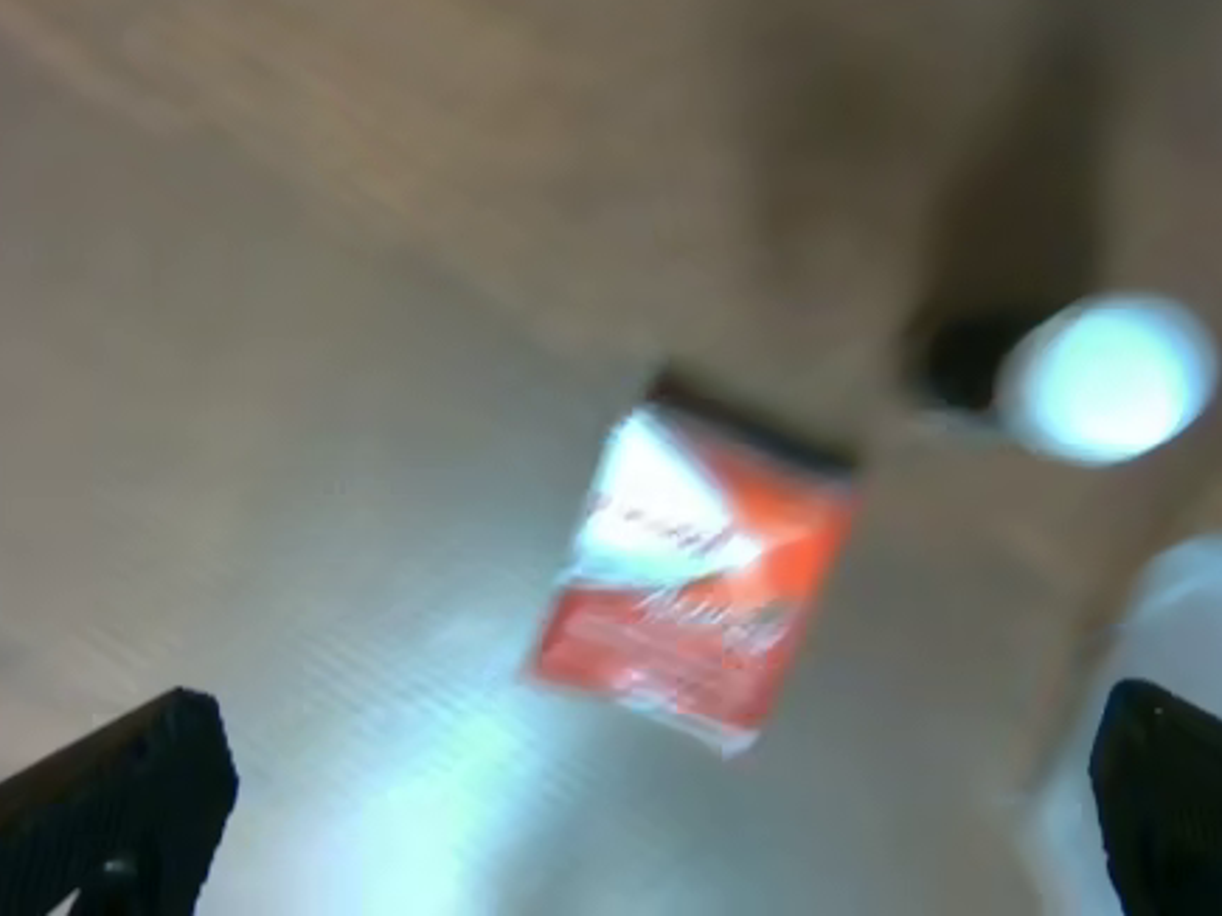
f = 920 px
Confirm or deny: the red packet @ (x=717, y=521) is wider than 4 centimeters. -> yes
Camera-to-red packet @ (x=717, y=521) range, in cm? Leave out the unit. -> 25.6
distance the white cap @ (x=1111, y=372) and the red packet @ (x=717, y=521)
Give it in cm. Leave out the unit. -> 11.5
